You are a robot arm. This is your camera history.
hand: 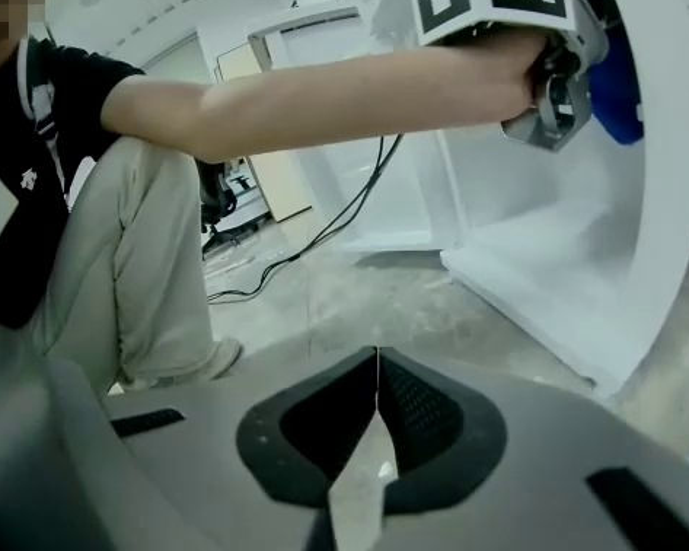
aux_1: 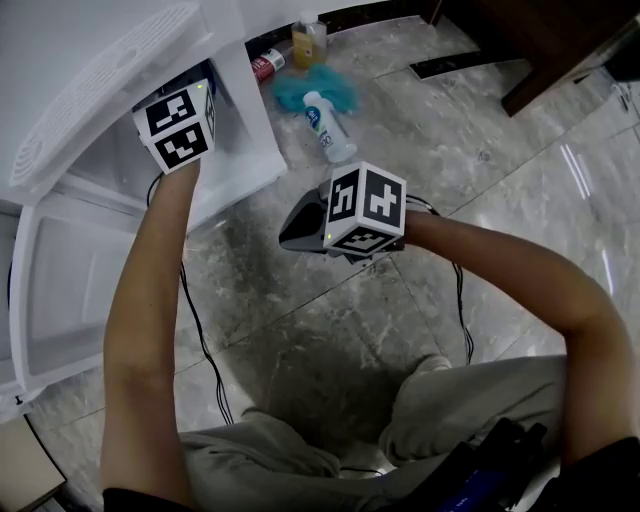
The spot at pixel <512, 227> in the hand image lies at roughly 26.0 centimeters from the camera.
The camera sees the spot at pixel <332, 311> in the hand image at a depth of 43.4 centimeters.
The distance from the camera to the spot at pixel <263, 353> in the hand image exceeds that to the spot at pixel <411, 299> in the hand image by 5.9 centimeters.
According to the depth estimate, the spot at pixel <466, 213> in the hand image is 28.7 centimeters from the camera.
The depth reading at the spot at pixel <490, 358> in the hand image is 21.2 centimeters.
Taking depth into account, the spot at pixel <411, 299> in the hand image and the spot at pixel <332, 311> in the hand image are 15.7 centimeters apart.
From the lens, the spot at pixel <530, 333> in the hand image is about 18.2 centimeters away.
